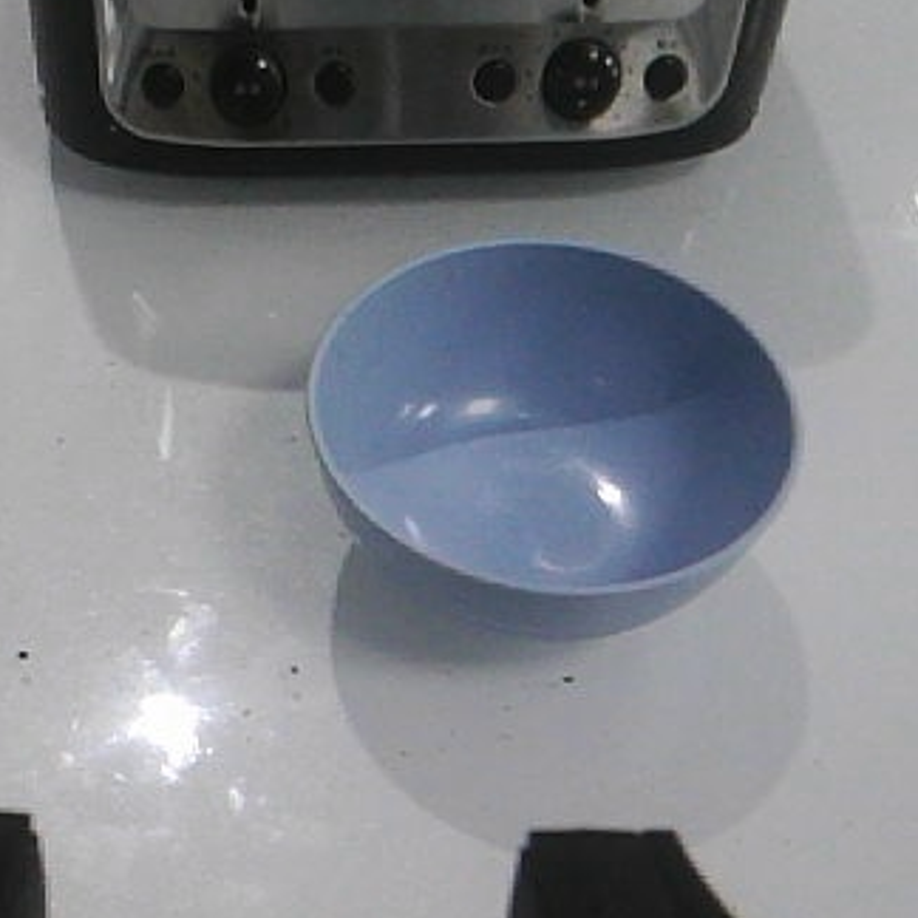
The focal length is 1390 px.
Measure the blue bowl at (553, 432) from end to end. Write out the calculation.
Physical span ≈ 13.1 cm
Opposite edges: (333, 329), (751, 538)
Apparent span = sqrt((751 - 333)^2 + (538 - 329)^2) = 467 px
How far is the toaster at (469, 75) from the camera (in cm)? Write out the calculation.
Physical span ≈ 25.7 cm
Opposite edges: (41, 75), (766, 75)
Apparent span = 766 - 41 = 725 px
Depth = focal length * physical span / apparent span = 1390 * 25.7 / 725 = 49.3 cm
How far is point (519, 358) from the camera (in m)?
0.440
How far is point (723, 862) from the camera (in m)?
0.363
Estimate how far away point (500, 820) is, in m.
0.370
